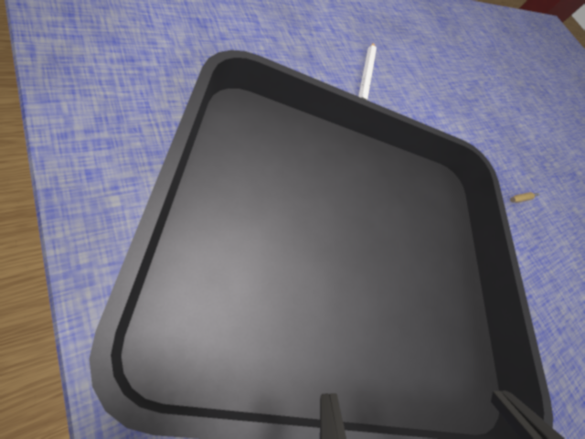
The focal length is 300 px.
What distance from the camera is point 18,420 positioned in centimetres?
61.0

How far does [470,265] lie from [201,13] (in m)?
0.289

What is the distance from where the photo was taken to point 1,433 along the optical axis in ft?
1.952

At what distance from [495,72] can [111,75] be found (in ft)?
1.429

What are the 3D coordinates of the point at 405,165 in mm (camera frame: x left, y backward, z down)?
(-93, -245, -44)

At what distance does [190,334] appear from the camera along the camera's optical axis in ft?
0.467

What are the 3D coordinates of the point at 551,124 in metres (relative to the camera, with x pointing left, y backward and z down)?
(-0.330, -0.378, -0.121)

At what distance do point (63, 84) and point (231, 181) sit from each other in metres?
0.112

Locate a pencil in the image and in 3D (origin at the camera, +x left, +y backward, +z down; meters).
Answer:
(367, 72), at (-0.069, -0.271, -0.134)

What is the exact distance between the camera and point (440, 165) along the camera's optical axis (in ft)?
0.856

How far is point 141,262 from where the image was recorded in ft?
0.406

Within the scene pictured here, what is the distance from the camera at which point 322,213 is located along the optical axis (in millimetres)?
197

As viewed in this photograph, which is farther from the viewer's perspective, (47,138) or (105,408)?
(47,138)

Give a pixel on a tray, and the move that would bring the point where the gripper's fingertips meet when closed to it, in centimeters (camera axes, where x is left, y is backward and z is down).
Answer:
[315,274], offset (2.2, -9.0, -1.9)

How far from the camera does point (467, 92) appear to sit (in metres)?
0.336

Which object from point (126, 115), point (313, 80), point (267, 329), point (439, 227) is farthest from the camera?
point (439, 227)

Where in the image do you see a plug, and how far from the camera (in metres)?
(524, 197), 0.278 metres

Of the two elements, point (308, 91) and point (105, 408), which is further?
point (308, 91)

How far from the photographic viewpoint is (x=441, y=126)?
0.955ft

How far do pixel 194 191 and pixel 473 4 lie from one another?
53.8cm
